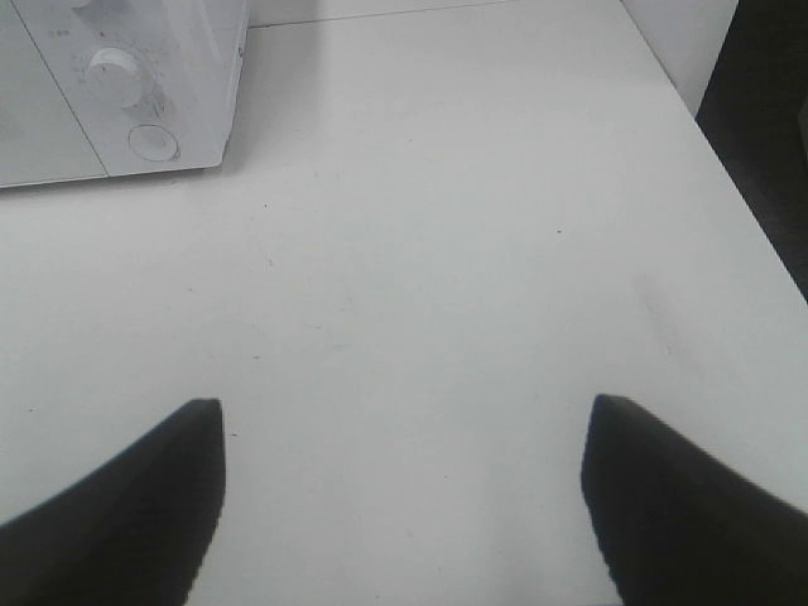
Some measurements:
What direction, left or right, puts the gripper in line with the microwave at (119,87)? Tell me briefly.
Pretty sure it's left.

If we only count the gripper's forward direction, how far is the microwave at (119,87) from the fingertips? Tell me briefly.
Roughly 14.1 inches.

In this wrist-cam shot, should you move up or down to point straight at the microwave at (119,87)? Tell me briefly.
That's a move up.

